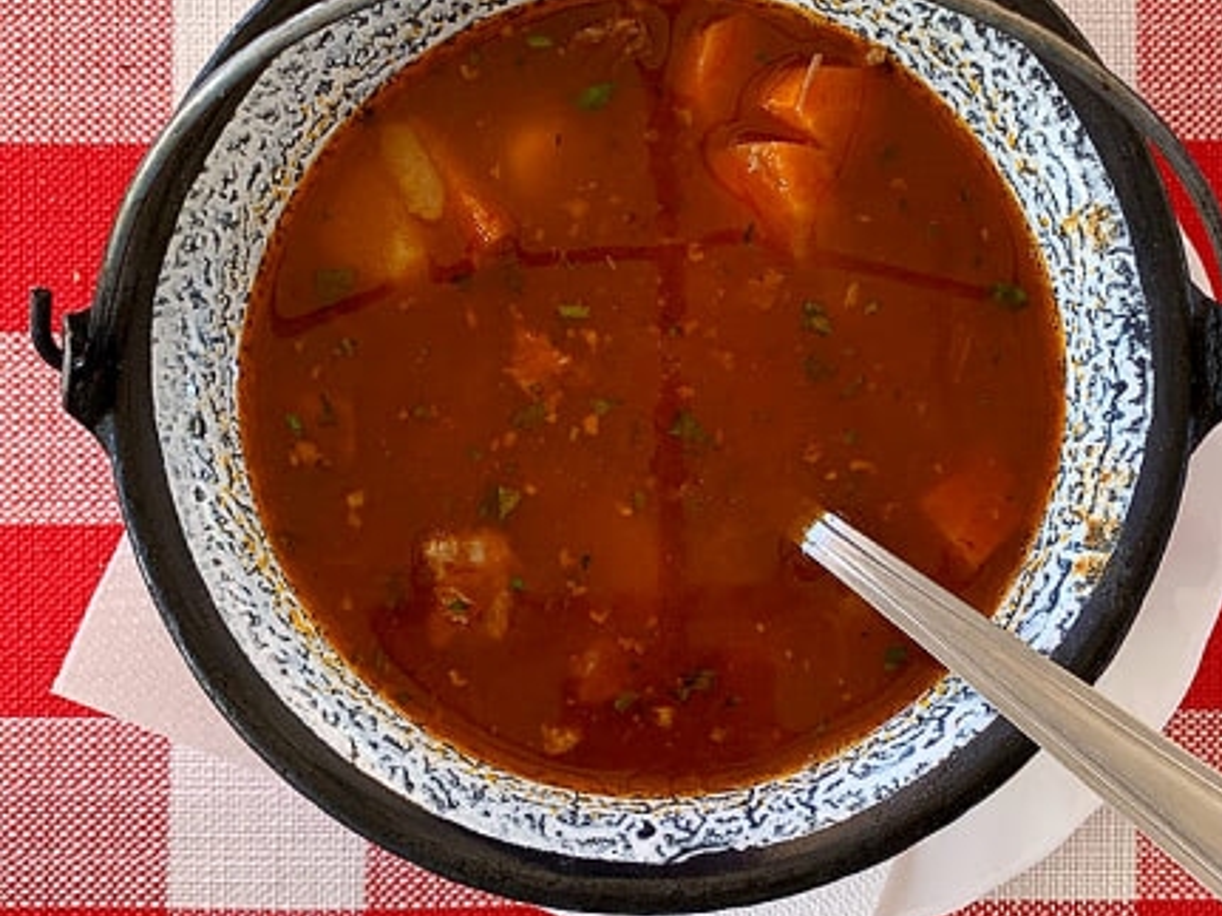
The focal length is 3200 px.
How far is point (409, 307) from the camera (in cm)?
58.5
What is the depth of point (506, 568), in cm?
58.8
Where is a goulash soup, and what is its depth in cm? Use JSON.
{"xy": [645, 384], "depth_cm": 58.6}
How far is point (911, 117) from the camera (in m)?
0.589
